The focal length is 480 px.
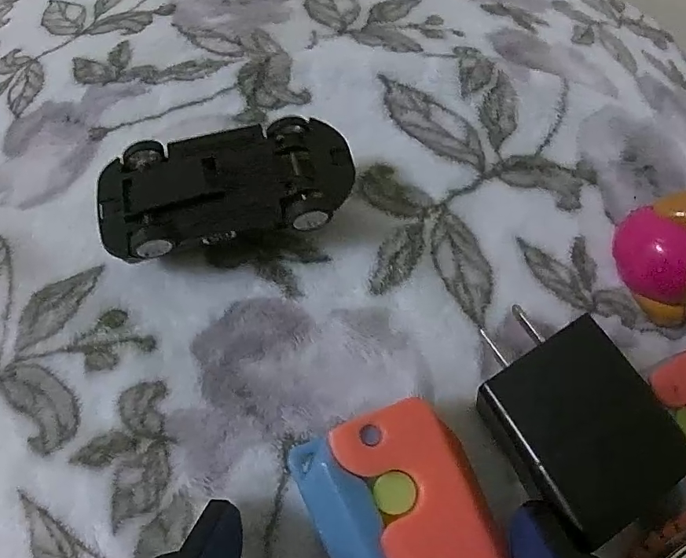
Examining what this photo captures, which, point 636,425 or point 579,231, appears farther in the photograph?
point 579,231

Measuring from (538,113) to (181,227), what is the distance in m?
0.148

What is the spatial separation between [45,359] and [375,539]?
0.364 feet

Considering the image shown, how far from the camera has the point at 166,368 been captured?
130 millimetres

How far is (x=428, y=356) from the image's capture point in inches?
5.44

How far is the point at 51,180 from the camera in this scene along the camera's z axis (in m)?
0.157

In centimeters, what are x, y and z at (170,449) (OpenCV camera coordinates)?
(-4.8, 4.5, 12.1)

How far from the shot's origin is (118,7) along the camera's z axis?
20.9 cm

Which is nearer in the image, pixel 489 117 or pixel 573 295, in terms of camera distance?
pixel 573 295

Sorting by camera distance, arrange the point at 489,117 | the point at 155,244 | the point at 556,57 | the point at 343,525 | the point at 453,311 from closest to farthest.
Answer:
the point at 343,525 → the point at 155,244 → the point at 453,311 → the point at 489,117 → the point at 556,57

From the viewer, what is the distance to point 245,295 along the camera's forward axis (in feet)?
0.466

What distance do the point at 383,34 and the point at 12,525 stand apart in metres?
0.236

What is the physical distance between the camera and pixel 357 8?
0.693 ft

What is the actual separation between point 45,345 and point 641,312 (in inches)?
7.99

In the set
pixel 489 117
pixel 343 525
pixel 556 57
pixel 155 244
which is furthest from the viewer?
pixel 556 57

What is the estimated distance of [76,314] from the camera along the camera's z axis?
13.5 cm

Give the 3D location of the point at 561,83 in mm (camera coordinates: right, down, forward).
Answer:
(93, -92, 188)

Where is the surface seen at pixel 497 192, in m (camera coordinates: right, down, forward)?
(0.055, -0.033, 0.167)

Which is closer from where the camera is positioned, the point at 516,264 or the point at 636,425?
the point at 636,425

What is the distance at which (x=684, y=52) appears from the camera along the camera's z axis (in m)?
0.245

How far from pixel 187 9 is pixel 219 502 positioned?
0.724ft

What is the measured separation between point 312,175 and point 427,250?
4.4 cm

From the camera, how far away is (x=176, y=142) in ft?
0.444
